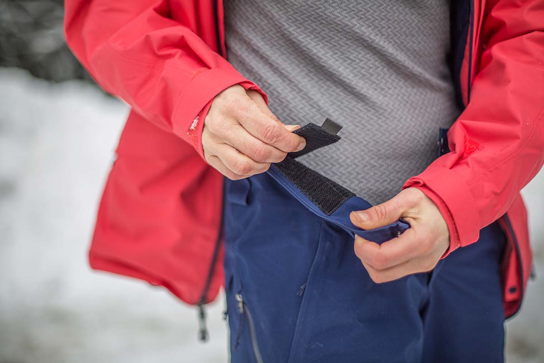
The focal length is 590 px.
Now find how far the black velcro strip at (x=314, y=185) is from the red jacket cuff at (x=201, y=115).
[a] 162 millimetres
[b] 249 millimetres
a
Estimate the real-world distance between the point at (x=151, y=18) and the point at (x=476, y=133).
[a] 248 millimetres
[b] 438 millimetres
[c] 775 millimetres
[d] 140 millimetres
b
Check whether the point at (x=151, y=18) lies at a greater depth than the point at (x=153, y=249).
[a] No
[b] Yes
a
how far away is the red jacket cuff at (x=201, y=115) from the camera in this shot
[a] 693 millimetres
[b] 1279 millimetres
a
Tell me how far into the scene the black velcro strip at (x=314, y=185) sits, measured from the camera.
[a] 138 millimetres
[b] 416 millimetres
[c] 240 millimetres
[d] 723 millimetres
d
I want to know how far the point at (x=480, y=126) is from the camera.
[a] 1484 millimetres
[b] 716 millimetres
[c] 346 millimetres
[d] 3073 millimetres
b
